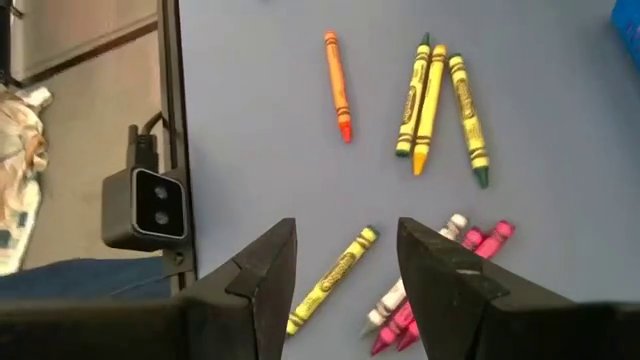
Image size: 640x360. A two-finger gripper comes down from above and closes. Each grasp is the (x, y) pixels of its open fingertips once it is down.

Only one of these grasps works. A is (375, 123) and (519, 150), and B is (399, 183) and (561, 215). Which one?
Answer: A

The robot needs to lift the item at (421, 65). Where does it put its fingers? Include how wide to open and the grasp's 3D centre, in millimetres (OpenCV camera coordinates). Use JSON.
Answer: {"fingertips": [[380, 89], [516, 124]], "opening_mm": 88, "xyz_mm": [82, -47, 210]}

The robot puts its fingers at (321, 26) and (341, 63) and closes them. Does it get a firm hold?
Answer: No

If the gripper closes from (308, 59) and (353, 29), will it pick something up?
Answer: Yes

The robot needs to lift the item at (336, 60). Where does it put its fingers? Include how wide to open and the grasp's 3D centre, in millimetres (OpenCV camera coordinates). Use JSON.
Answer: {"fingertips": [[318, 91], [359, 79]], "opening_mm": 31, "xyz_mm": [16, -67, 236]}

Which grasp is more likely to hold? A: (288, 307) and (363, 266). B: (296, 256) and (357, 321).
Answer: B

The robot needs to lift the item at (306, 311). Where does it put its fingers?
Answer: [[316, 260], [353, 296]]

